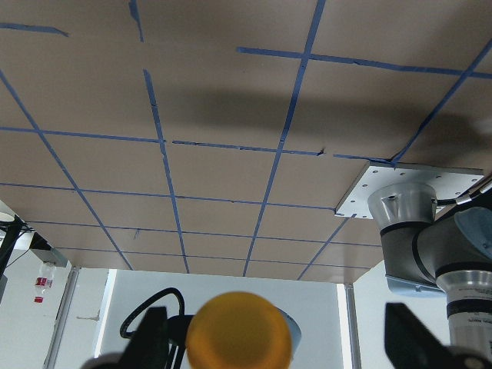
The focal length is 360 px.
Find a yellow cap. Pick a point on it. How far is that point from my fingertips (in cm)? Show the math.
Where the fingertips would meet: at (274, 316), depth ≈ 16.0 cm
Yellow cap: at (238, 330), depth ≈ 16.3 cm
Forward = object depth − fingertip depth = 16.3 − 16.0 = 0.3 cm
Right of the fingertips ≈ -1.6 cm
Down from the fingertips ≈ 0.8 cm
Distance = √(forward² + right² + down²) = √(0.3² + (-1.6)² + 0.8²) = 1.8 cm
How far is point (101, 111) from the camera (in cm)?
63.6
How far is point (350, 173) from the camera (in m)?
0.789
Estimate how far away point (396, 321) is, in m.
0.134
